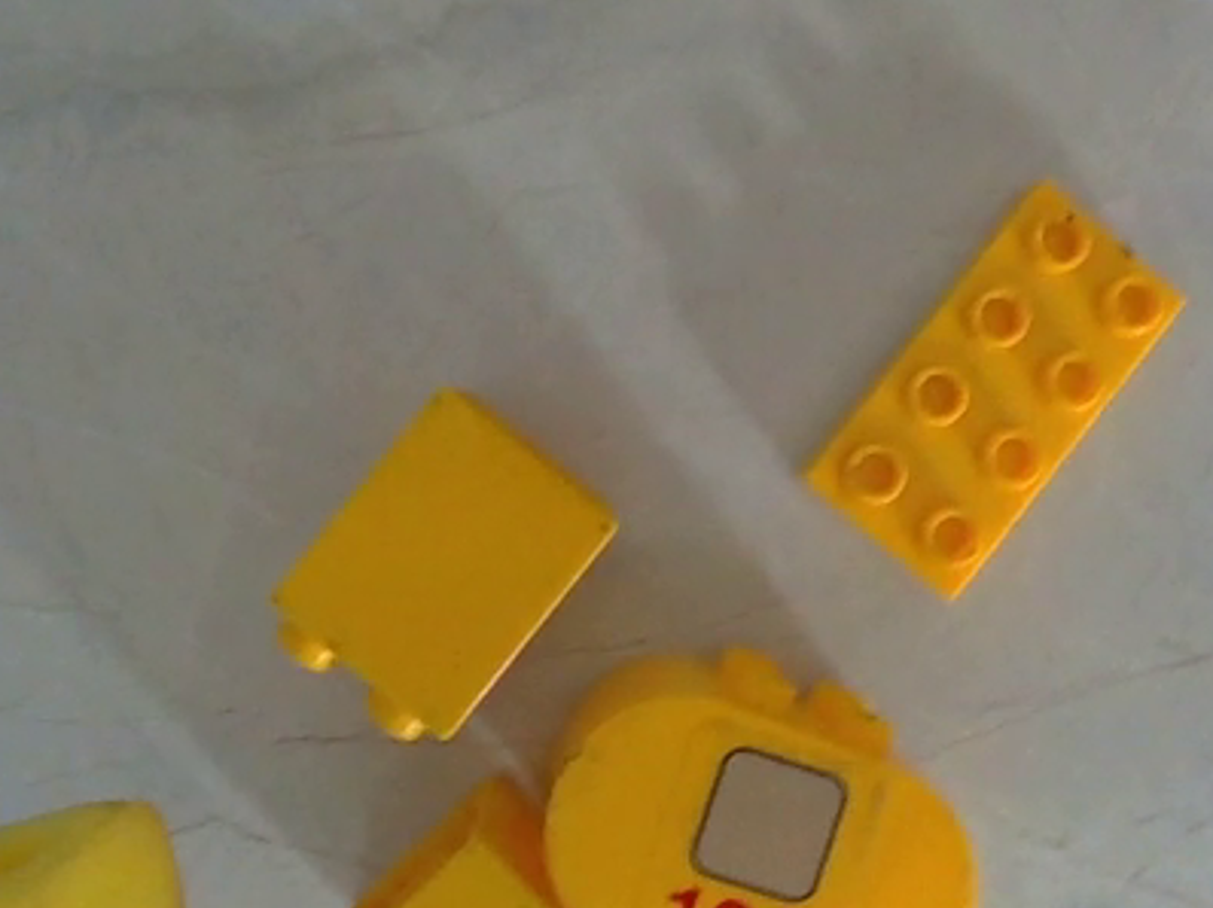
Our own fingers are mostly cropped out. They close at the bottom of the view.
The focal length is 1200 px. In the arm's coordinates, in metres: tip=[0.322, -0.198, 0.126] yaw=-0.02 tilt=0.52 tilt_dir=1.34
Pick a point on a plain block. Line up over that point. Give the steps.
Plain block: pixel (446, 565)
Spot straight below the gripper: (634, 698)
Gap right in the picture: about -0.025 m
Gap up in the picture: about 0.018 m
Picture right, in the arm's axes = (cos(yaw), sin(yaw)) = (cos(-0.02), sin(-0.02)) = (1.000, -0.020)
Picture up, in the arm's axes = (-sin(yaw), cos(yaw)) = (0.020, 1.000)
Move = gap right * picture right + gap up * picture up = -0.025 * (1.000, -0.020) + 0.018 * (0.020, 1.000) = (-0.025, 0.018) m
Goal = tip + move = (0.322, -0.198) + (-0.025, 0.018) = (0.297, -0.180) m
Length of the move = sqrt((-0.025)^2 + 0.018^2) = 0.031 m
Lined up before moving (within 0.02 m)? 0.031 >= 0.02, so no
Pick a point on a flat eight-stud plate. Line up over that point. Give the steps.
Flat eight-stud plate: pixel (995, 388)
Spot straight below the gripper: (634, 698)
Gap right in the picture: about 0.060 m
Gap up in the picture: about 0.044 m
Picture right, in the arm's axes = (cos(yaw), sin(yaw)) = (cos(-0.02), sin(-0.02)) = (1.000, -0.020)
Picture up, in the arm's axes = (-sin(yaw), cos(yaw)) = (0.020, 1.000)
Move = gap right * picture right + gap up * picture up = 0.060 * (1.000, -0.020) + 0.044 * (0.020, 1.000) = (0.061, 0.043) m
Goal = tip + move = (0.322, -0.198) + (0.061, 0.043) = (0.383, -0.155) m
Length of the move = sqrt(0.061^2 + 0.043^2) = 0.075 m
Lined up before moving (within 0.02 m)? 0.075 >= 0.02, so no
